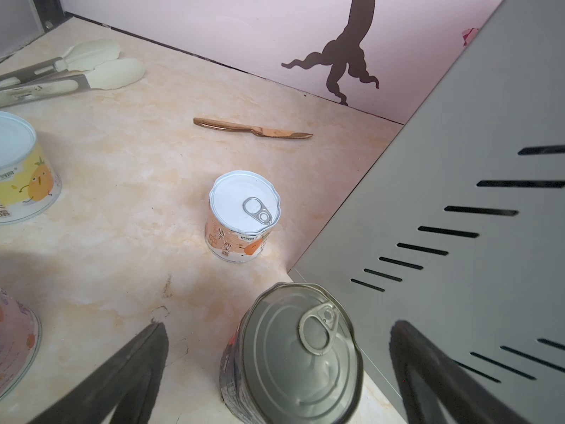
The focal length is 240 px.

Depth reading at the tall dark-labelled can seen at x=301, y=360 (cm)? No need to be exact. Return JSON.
{"value_cm": 13}

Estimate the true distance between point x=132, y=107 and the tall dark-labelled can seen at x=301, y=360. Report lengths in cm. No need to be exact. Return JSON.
{"value_cm": 39}

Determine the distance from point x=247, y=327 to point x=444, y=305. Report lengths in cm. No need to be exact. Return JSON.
{"value_cm": 13}

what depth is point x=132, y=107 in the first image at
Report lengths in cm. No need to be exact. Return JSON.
{"value_cm": 34}

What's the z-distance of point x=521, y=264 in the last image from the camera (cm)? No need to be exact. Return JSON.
{"value_cm": 12}

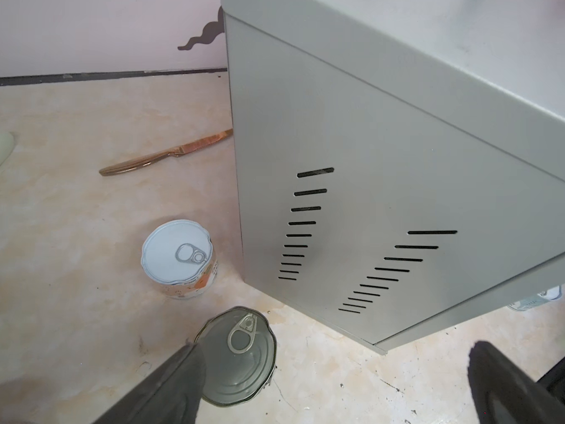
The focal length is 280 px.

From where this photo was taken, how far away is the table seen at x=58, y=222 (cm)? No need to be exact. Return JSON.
{"value_cm": 43}

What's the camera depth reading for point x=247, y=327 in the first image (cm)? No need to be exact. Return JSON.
{"value_cm": 14}

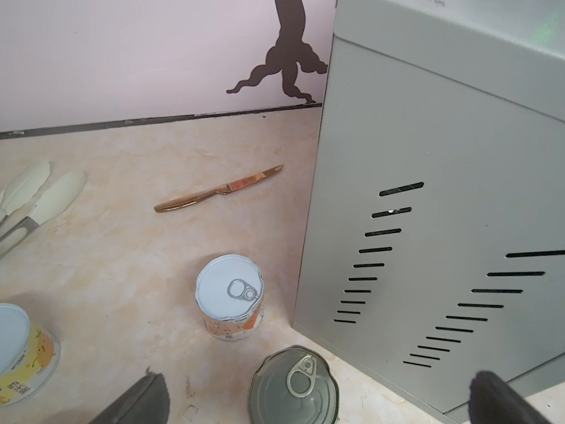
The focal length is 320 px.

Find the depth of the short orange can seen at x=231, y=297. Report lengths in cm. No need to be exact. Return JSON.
{"value_cm": 36}

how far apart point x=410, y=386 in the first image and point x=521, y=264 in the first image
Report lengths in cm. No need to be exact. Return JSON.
{"value_cm": 9}

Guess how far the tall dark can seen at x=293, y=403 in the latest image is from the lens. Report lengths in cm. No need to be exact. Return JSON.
{"value_cm": 25}

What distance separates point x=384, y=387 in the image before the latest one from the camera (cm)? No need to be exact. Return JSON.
{"value_cm": 35}

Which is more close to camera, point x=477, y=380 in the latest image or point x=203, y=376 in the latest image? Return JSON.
{"value": "point x=477, y=380 in the latest image"}

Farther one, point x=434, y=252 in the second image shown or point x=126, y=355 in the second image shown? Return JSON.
{"value": "point x=126, y=355 in the second image shown"}

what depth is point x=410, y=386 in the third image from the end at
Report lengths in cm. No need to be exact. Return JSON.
{"value_cm": 9}

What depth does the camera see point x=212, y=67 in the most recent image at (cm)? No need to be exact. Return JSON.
{"value_cm": 64}

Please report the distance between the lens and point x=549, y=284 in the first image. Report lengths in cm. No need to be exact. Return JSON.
{"value_cm": 12}

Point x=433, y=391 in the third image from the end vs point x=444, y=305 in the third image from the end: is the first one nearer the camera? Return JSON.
{"value": true}

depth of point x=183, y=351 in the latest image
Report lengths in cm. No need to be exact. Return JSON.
{"value_cm": 38}

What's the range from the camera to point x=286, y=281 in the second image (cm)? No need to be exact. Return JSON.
{"value_cm": 33}

